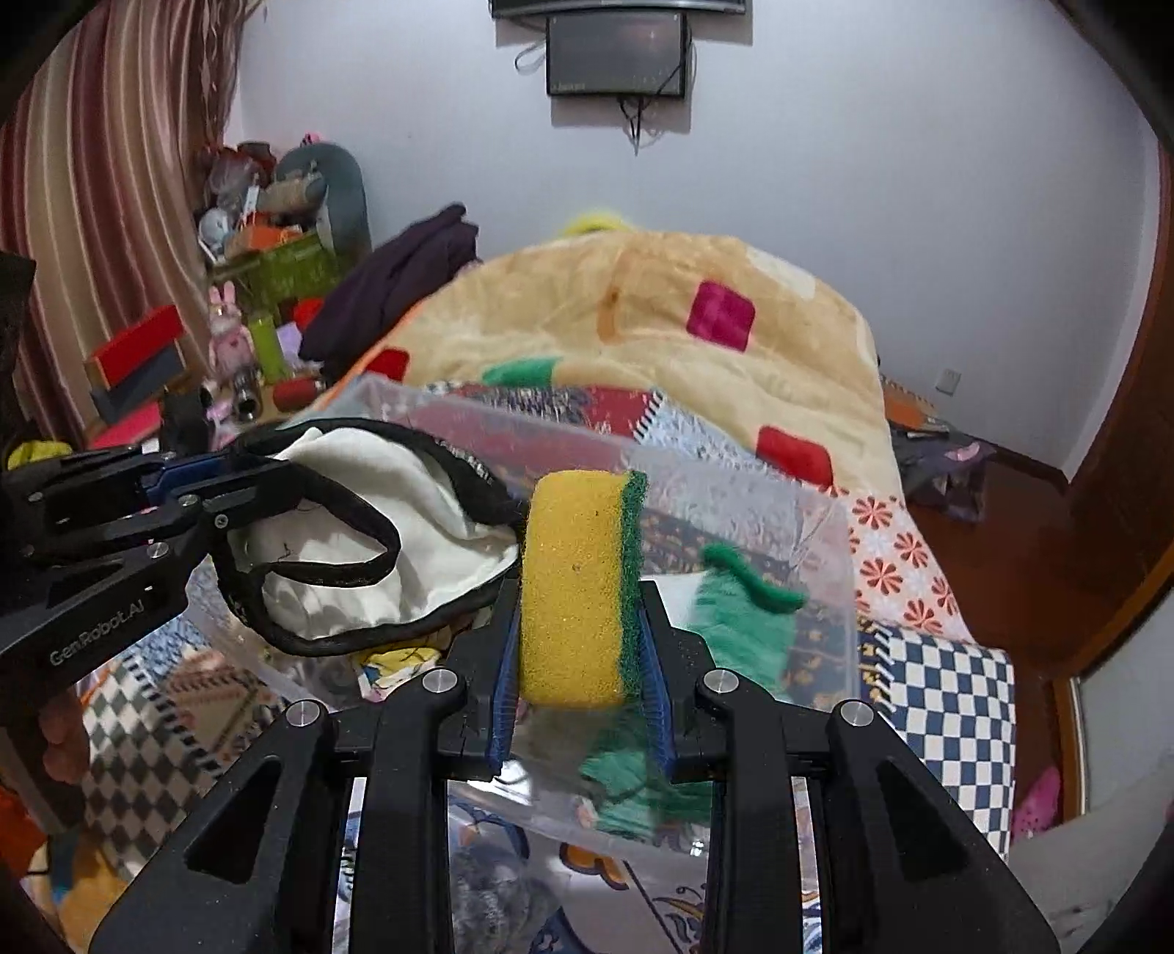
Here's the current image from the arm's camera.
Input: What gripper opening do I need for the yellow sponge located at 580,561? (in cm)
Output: 2.8
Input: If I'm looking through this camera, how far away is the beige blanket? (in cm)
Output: 53.9
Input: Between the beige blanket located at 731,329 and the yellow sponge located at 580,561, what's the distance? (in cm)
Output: 52.5
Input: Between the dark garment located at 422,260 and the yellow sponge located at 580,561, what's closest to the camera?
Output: yellow sponge
